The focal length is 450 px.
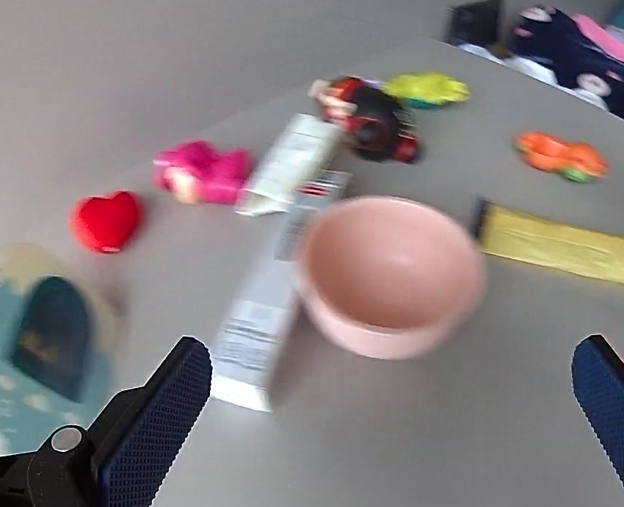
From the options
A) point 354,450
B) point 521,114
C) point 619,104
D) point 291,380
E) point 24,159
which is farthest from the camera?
point 619,104

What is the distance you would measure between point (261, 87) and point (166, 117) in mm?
102

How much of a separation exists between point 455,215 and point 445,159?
0.069 m

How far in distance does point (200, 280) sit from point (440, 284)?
0.139 metres

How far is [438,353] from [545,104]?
1.129ft

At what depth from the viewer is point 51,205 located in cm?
30.1

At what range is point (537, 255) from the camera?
0.263 meters

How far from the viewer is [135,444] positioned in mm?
78

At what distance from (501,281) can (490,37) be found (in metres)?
0.576

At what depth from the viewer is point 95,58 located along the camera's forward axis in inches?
10.59

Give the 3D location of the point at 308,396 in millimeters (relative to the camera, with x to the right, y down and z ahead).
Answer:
(-3, 70, 215)

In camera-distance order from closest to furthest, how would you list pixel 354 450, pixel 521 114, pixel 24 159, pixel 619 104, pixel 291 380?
pixel 354 450 → pixel 291 380 → pixel 24 159 → pixel 521 114 → pixel 619 104

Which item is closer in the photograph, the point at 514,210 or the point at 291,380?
the point at 291,380

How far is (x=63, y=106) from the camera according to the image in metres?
0.271

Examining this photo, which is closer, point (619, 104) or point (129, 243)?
point (129, 243)

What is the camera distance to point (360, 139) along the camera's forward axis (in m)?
0.301

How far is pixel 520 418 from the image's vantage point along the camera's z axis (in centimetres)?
19.9

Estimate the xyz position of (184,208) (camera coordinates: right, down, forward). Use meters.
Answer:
(-0.091, -0.031, 0.311)

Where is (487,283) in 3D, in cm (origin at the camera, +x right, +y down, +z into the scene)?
(10.5, 1.9, 25.9)

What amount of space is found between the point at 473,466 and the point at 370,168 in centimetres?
22.7

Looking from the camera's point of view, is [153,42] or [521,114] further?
[521,114]

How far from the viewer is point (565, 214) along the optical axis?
301 mm

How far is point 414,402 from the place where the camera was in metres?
0.211
